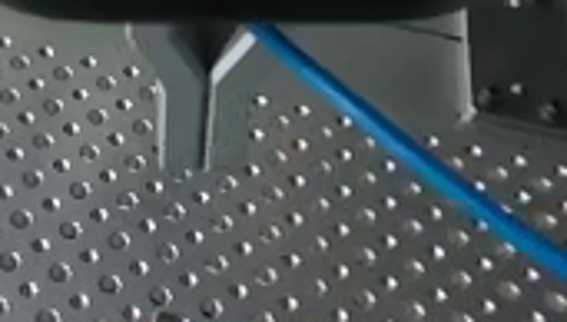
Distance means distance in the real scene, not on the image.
Between the point at (528,41) and the point at (276,87), the distance is 14.0 cm.
Seen from the camera, the point at (11,243) lies at a depth of 38.5 cm.
The depth of the point at (21,137) is 41.5 cm.
The distance from the camera to the point at (429,287) is 42.8 cm.
